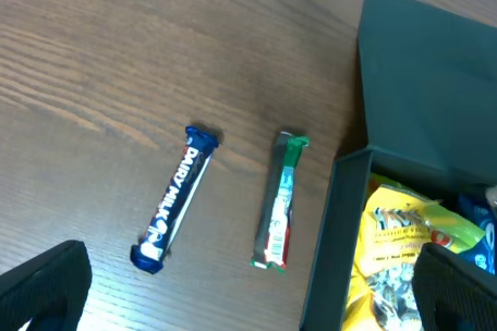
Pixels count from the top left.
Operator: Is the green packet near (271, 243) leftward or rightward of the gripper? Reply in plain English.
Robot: With the gripper as reference, the green packet near (271, 243) sits to the right.
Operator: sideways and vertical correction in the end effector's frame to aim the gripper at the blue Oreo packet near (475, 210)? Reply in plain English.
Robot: In the end effector's frame, pointing the fingers straight at the blue Oreo packet near (475, 210) calls for a shift of 24cm right and 16cm down.
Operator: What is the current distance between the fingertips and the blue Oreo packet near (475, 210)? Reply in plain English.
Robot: The separation between the fingertips and the blue Oreo packet near (475, 210) measures 37cm.
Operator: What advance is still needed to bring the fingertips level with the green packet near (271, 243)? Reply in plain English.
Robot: Measured along the approach axis, the fingertips are short of the green packet near (271, 243) by 19cm.
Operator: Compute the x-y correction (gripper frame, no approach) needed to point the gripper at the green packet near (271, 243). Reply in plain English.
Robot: The alignment correction needed for the green packet near (271, 243) in the end effector's frame is 2cm right and 17cm down.
